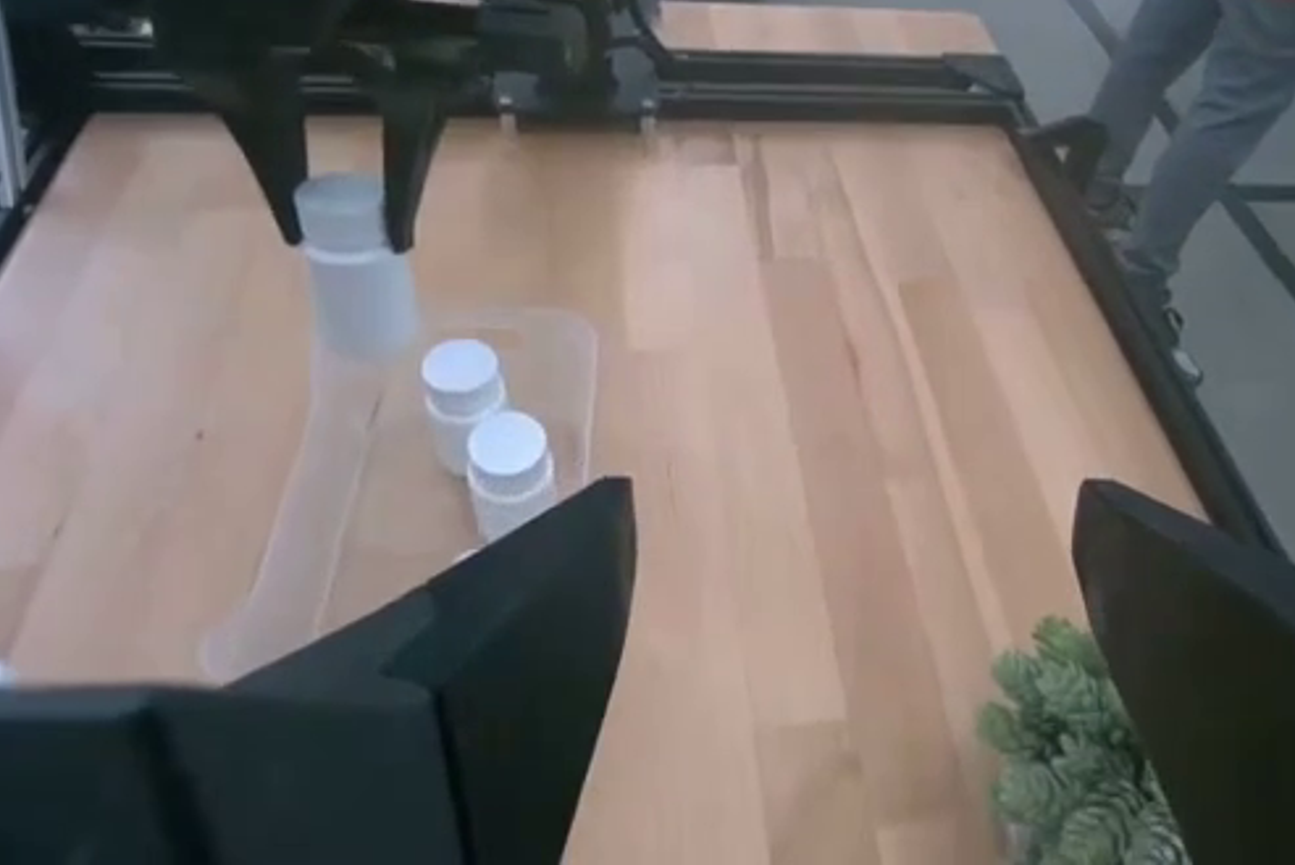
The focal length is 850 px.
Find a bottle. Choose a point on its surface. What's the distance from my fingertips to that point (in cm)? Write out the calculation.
Where the fingertips would meet: at (854, 535), depth: about 10.9 cm
Bottle: at (466, 395), depth: about 40.7 cm
Forward = object depth - fingertip depth = 40.7 - 10.9 = 29.8 cm
Right of the fingertips: about -15.7 cm
Down from the fingertips: about -1.6 cm
Straight-line distance = sqrt(forward^2 + right^2 + down^2) = sqrt(29.8^2 + (-15.7)^2 + (-1.6)^2) = 33.7 cm
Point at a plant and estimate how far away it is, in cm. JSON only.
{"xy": [1078, 795], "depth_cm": 29.8}
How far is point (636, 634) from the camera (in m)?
0.41
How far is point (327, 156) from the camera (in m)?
0.61
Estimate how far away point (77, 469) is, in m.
0.43
